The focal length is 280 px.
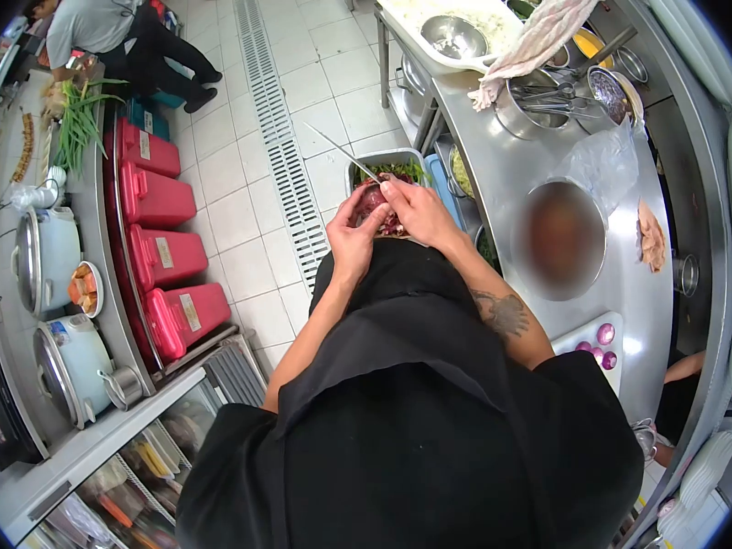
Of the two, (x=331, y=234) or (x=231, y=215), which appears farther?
(x=231, y=215)

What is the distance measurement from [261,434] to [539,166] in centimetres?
70.0

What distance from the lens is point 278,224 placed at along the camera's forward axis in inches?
56.64

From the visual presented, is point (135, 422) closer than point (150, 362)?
Yes

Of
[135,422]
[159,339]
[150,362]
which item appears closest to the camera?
[135,422]

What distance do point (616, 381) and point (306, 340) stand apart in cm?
82.9

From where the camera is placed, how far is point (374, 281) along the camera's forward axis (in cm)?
51.7

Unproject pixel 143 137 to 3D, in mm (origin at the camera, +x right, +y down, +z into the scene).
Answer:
(-1226, -776, 1065)

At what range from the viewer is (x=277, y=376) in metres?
0.383

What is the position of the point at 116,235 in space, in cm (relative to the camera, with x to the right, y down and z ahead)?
(-100.2, -16.5, 80.2)

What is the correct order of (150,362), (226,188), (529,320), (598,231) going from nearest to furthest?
(529,320) < (598,231) < (150,362) < (226,188)

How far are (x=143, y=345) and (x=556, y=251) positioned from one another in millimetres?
1374

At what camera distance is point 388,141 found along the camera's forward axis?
1.318 m

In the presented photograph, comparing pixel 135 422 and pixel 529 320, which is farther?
pixel 135 422

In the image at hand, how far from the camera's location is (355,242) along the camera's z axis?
400mm

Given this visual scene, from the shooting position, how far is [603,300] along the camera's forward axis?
0.547 metres

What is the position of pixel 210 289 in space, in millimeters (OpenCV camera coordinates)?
(-863, 81, 1403)

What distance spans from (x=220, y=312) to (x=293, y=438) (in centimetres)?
138.9

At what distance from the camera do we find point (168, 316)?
0.959 meters

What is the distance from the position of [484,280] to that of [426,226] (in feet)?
0.358

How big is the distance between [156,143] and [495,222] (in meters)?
1.783

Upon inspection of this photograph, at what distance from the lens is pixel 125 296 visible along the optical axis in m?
0.799

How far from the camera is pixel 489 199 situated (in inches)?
21.31
